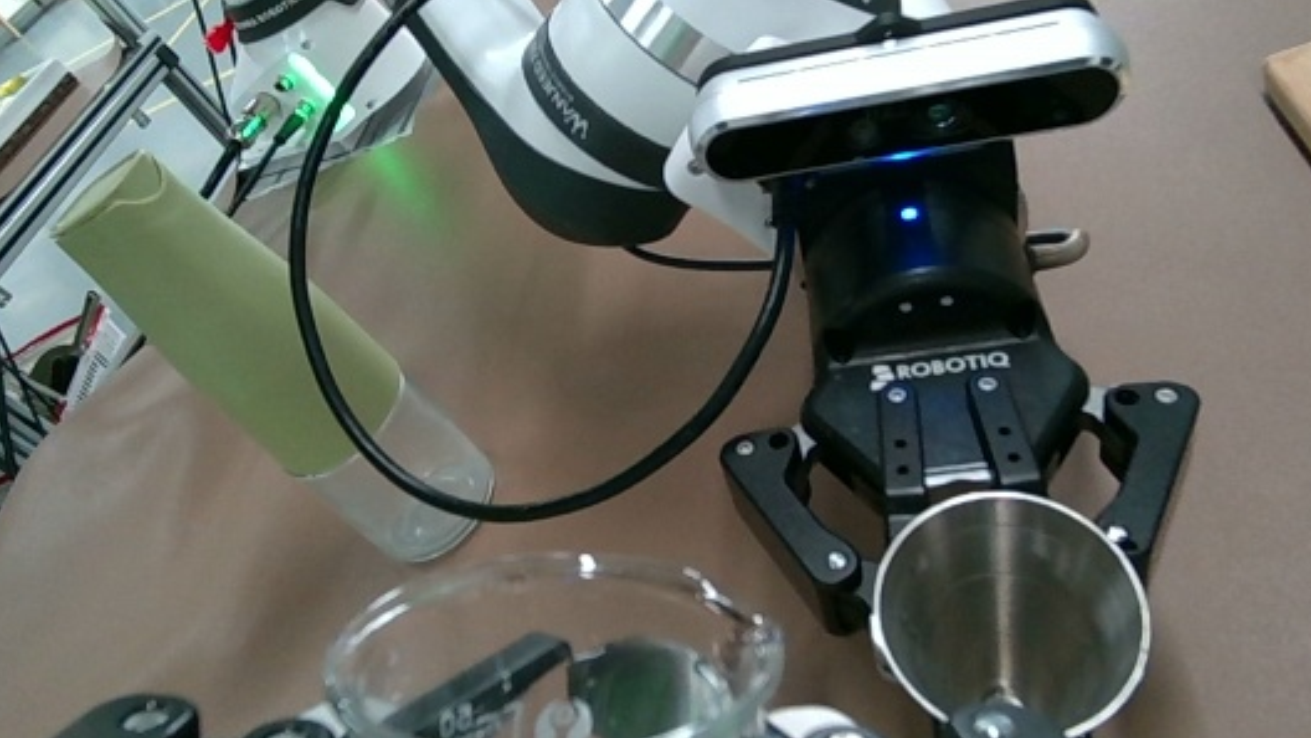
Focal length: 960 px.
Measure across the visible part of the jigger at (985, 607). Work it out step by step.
Real size: about 5.9 cm
Edges: (874, 594), (1148, 626)
Apparent size = sqrt((1148 - 874)^2 + (626 - 594)^2) = 276 px
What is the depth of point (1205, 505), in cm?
33.6
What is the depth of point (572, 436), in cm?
50.8
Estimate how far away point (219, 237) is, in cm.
39.4
